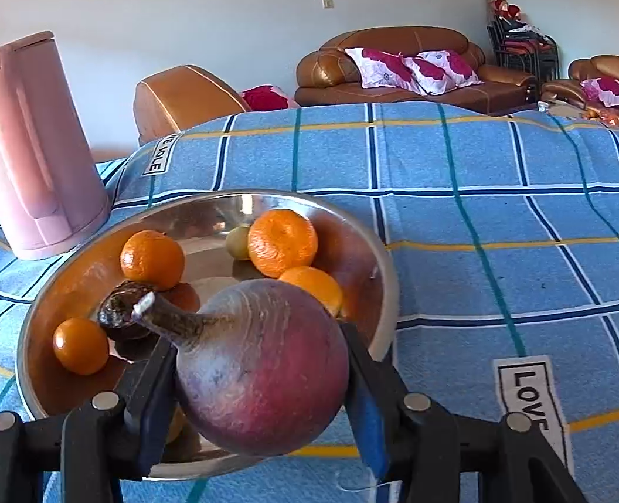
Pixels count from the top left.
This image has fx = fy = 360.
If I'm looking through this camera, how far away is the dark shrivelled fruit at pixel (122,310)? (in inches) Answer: 7.8 in
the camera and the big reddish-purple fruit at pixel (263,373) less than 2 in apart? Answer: Nope
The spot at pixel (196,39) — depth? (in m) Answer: 2.023 m
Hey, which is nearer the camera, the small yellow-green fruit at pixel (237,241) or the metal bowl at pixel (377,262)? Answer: The metal bowl
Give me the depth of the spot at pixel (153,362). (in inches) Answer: 3.5 in
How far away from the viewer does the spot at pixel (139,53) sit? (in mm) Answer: 1871 mm
